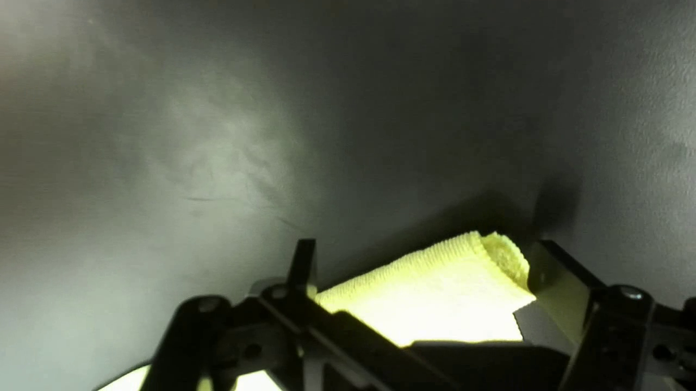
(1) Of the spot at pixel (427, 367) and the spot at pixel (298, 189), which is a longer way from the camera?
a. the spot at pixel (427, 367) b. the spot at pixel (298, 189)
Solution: b. the spot at pixel (298, 189)
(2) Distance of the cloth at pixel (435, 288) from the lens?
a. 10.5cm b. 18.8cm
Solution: b. 18.8cm
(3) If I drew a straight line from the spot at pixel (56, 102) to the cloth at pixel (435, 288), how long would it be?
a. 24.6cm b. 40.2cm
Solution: a. 24.6cm
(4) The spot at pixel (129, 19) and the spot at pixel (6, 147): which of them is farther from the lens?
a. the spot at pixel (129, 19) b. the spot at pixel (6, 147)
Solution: b. the spot at pixel (6, 147)
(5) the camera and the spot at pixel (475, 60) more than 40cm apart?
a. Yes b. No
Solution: b. No
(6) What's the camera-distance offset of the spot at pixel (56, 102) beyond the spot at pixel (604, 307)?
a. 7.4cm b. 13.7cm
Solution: b. 13.7cm
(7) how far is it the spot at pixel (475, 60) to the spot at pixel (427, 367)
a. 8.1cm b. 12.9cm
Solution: b. 12.9cm
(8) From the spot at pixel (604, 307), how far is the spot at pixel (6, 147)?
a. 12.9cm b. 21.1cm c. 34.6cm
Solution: c. 34.6cm
